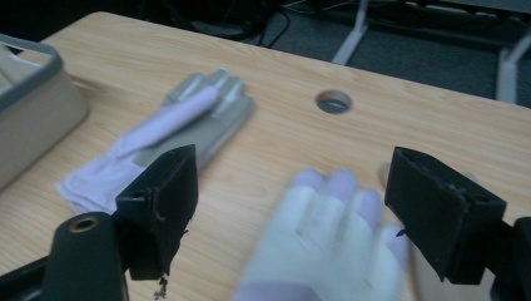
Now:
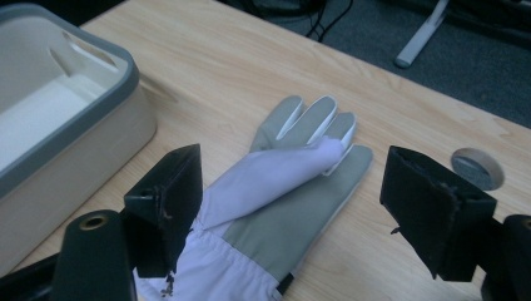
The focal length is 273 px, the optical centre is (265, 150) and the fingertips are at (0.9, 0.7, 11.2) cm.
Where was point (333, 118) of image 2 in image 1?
[223, 81]
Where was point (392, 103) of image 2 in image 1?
[275, 70]
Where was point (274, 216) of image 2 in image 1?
[172, 144]
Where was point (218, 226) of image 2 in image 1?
[129, 154]
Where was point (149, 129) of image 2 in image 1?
[81, 110]
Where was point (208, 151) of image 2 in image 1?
[132, 121]
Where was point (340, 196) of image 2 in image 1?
[223, 128]
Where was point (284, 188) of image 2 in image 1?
[178, 124]
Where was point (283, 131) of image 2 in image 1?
[185, 94]
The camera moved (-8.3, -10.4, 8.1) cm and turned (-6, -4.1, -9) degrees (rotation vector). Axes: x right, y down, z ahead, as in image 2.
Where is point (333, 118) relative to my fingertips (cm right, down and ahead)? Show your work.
Match in image 1: (223, 81)
Lens distortion: small
With the camera's turn undone = (223, 81) rotated by (6, 4.1, 9) degrees = (256, 46)
Parallax in x = 256 - 333 = -77 px
Pixels from centre = 256 - 265 = -9 px
Depth = (focal length · move right - pixels from centre · move ahead) / parallax = (273 · (-8.3) - (-9) · 8.1) / (-77) = (-2265.9 - (-72.9)) / (-77) = -2193 / (-77) = 28.5 cm
Right of the camera = (x - centre x) · depth / focal length = (333 - 265) · 28.5 / 273 = 7.1 cm
Down from the camera = (y - centre y) · depth / focal length = (118 - 150) · 28.5 / 273 = -3.3 cm
Offset = (right, down, depth) - fingertips = (7.1, -3.3, 28.5) - (0.9, 0.7, 11.2) = (6.2, -4.0, 17.3) cm
Between the fingers? no
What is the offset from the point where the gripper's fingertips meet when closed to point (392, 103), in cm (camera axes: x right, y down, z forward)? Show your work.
Match in image 1: (275, 70)
Lens distortion: small
With the camera's turn undone = (275, 70) rotated by (6, 4.1, 9) degrees = (311, 42)
Parallax in x = 311 - 392 = -81 px
Pixels from centre = 311 - 265 = 46 px
Depth = (focal length · move right - pixels from centre · move ahead) / parallax = (273 · (-8.3) - 46 · 8.1) / (-81) = (-2265.9 - 372.6) / (-81) = -2638.5 / (-81) = 32.6 cm
Right of the camera = (x - centre x) · depth / focal length = (392 - 265) · 32.6 / 273 = 15.2 cm
Down from the camera = (y - centre y) · depth / focal length = (103 - 150) · 32.6 / 273 = -5.6 cm
Offset = (right, down, depth) - fingertips = (15.2, -5.6, 32.6) - (0.9, 0.7, 11.2) = (14.3, -6.3, 21.4) cm
Between the fingers? no
